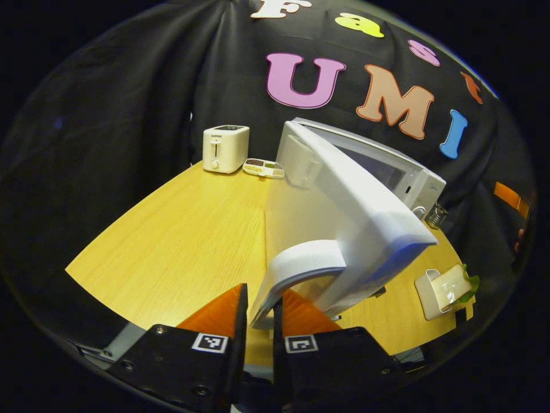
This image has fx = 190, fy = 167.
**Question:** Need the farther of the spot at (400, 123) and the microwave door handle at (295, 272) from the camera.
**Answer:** The spot at (400, 123) lies farther out.

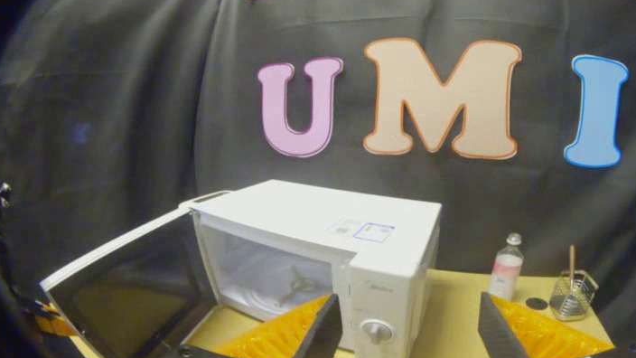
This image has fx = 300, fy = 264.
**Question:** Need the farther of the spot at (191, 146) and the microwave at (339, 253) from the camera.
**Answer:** The spot at (191, 146) lies farther out.

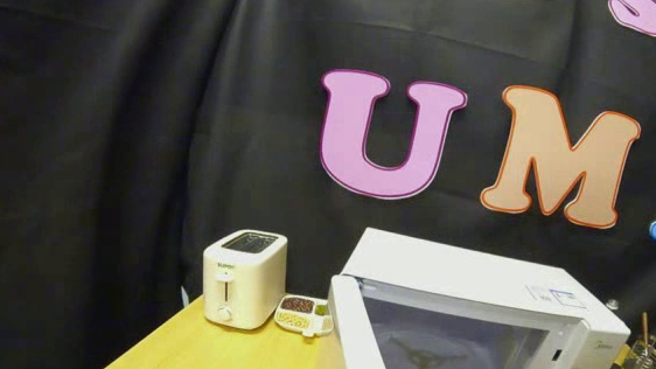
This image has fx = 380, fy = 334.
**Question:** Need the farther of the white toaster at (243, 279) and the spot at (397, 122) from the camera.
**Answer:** The spot at (397, 122) lies farther out.

